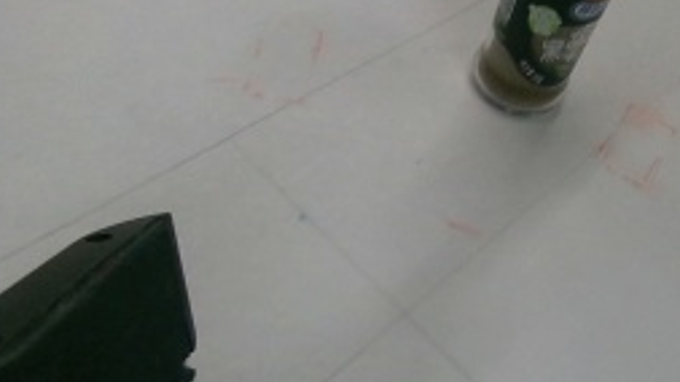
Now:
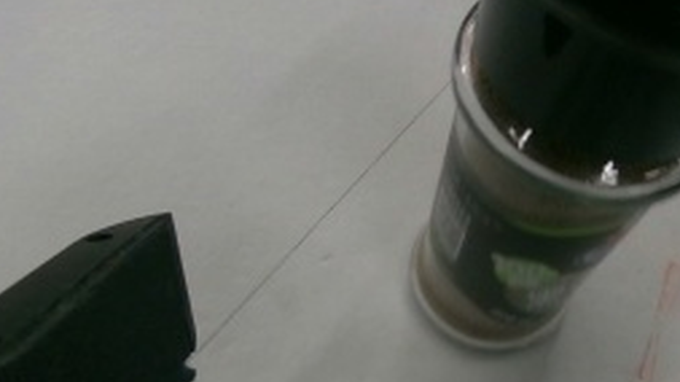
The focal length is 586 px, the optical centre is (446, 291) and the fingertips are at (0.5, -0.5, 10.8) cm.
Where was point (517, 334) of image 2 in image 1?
[533, 101]
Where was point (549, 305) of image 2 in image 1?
[553, 61]
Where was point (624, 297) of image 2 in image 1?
[599, 111]
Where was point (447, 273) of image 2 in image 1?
[500, 36]
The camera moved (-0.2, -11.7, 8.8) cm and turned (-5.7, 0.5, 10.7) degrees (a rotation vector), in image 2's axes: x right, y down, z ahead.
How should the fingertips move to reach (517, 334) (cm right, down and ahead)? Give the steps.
Same point in image 1: (533, 101)
Lens distortion: small
With the camera's turn undone = (533, 101) rotated by (5.7, -0.5, -10.7) degrees = (487, 22)
Parallax in y = 22 − 334 = -312 px
Pixels from centre = 22 − 291 = -269 px
Depth = (focal length × move down − pixels from centre × move ahead) ÷ parallax = (586 × (-11.7) − (-269) × 8.8) ÷ (-312) = (-6856.2 − (-2367.2)) ÷ (-312) = -4489 ÷ (-312) = 14.4 cm
Right of the camera = (x − centre x) × depth ÷ focal length = (517 − 446) × 14.4 ÷ 586 = 1.7 cm
Down from the camera = (y − centre y) × depth ÷ focal length = (334 − 291) × 14.4 ÷ 586 = 1.1 cm
From the fingertips = (right, down, depth) − fingertips = (1.7, 1.1, 14.4) − (0.5, -0.5, 10.8) = (1.2, 1.6, 3.6) cm
Is that point where the fingertips would close? no
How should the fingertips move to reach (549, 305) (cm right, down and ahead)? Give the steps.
Same point in image 1: (553, 61)
Lens distortion: small
With the camera's turn undone = (553, 61) rotated by (5.7, -0.5, -10.7) degrees = (501, -25)
Parallax in y = -25 − 305 = -330 px
Pixels from centre = -25 − 291 = -316 px
Depth = (focal length × move down − pixels from centre × move ahead) ÷ parallax = (586 × (-11.7) − (-316) × 8.8) ÷ (-330) = (-6856.2 − (-2780.8)) ÷ (-330) = -4075.4 ÷ (-330) = 12.3 cm
Right of the camera = (x − centre x) × depth ÷ focal length = (549 − 446) × 12.3 ÷ 586 = 2.2 cm
Down from the camera = (y − centre y) × depth ÷ focal length = (305 − 291) × 12.3 ÷ 586 = 0.3 cm
From the fingertips = (right, down, depth) − fingertips = (2.2, 0.3, 12.3) − (0.5, -0.5, 10.8) = (1.7, 0.8, 1.5) cm
Is that point where the fingertips would close? maybe
